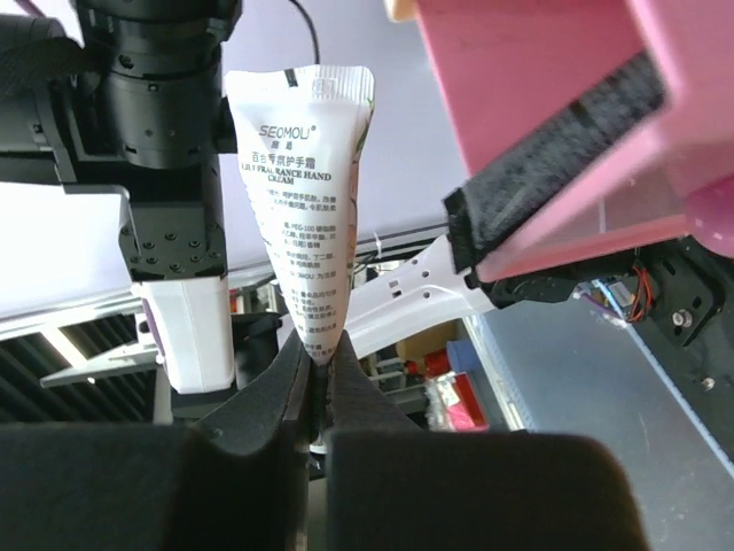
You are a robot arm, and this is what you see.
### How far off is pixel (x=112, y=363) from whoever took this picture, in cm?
70.6

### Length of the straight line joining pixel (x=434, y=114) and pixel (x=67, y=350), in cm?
307.3

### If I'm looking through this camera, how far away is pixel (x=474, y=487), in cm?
3.1

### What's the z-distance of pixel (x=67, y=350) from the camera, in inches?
116.1

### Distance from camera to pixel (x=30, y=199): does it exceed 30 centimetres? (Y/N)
Y.

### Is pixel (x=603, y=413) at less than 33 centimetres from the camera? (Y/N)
N.

